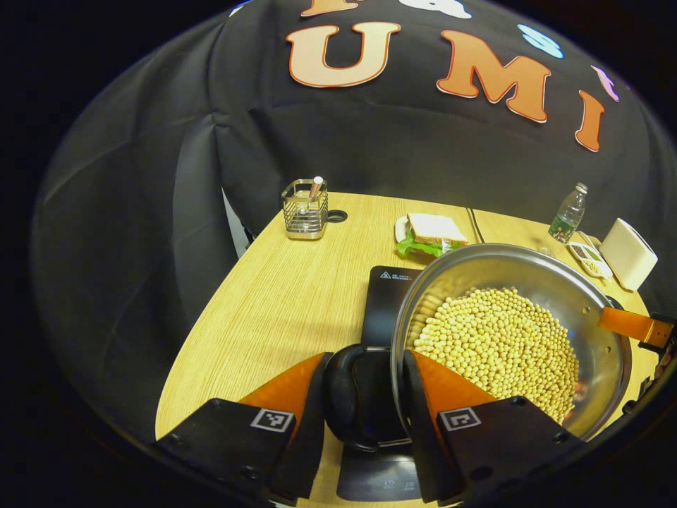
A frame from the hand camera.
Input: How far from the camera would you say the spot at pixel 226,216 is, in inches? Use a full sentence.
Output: Along the camera's viewing axis, the spot at pixel 226,216 is 26.6 in out.
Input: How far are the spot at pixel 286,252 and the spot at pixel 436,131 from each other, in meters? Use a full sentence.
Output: The segment joining the spot at pixel 286,252 and the spot at pixel 436,131 has a length of 0.521 m.
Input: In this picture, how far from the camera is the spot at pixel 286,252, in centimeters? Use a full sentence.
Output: In this image, the depth of the spot at pixel 286,252 is roughly 41.6 cm.
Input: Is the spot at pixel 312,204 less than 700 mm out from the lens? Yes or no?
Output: Yes.
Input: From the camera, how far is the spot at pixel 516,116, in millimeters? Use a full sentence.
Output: The distance between the lens and the spot at pixel 516,116 is 351 mm.
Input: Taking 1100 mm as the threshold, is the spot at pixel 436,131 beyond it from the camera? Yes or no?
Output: No.
